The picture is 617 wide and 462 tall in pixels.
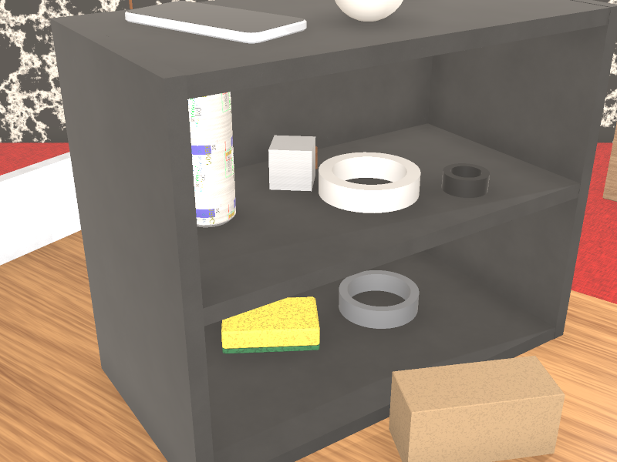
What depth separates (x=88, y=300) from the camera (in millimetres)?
969

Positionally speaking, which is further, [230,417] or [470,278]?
[470,278]

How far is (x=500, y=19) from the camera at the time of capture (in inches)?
26.48

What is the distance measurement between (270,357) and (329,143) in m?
0.261

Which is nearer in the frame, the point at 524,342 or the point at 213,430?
the point at 213,430

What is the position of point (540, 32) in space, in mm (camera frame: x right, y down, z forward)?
(207, -177, 683)

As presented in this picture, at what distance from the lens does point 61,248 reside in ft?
3.600

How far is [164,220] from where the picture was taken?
56.0 centimetres

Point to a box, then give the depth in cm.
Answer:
[475, 411], 68.1 cm

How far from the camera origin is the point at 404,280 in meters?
0.935

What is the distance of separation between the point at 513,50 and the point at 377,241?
303mm

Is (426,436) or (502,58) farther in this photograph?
(502,58)

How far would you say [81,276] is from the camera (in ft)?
3.365

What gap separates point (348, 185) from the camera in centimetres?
74.0

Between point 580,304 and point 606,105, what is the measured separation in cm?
260.5

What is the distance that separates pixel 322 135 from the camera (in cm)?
89.5

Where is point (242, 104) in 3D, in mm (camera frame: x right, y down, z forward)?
(-70, -136, 817)

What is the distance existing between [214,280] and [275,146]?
205 millimetres
